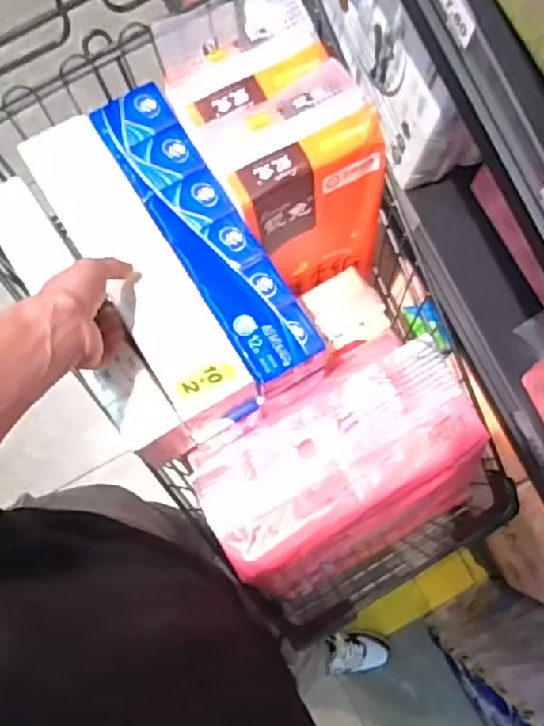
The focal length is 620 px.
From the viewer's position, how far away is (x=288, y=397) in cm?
65.5

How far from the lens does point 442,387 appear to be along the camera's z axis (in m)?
0.56

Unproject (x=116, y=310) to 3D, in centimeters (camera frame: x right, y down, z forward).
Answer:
(-14.1, -4.2, 60.9)

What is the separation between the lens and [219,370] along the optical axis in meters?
0.58

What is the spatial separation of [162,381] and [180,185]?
0.643 feet

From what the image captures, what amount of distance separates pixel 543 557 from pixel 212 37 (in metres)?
0.83

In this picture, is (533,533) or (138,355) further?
(533,533)

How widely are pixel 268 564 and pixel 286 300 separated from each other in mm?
248

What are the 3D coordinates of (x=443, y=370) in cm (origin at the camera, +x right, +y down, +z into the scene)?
(15.8, 0.9, 56.2)

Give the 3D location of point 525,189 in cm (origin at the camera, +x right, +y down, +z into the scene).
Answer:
(24.9, -16.3, 62.5)

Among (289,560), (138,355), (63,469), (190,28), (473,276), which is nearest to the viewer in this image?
(289,560)

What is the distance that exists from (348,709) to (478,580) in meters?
0.42

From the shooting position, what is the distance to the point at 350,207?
2.273 ft

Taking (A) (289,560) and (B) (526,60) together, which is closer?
(A) (289,560)

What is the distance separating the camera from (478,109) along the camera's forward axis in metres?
0.64

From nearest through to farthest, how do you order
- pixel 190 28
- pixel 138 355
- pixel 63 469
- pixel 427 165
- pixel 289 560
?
1. pixel 289 560
2. pixel 138 355
3. pixel 190 28
4. pixel 427 165
5. pixel 63 469

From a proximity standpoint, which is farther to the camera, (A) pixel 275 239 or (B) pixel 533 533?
(B) pixel 533 533

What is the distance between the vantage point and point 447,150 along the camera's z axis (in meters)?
0.87

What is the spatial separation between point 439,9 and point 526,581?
2.911ft

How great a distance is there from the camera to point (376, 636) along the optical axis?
1262mm

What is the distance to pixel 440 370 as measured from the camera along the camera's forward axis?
0.56 metres

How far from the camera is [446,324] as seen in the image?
3.084ft

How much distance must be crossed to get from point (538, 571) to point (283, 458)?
650 millimetres
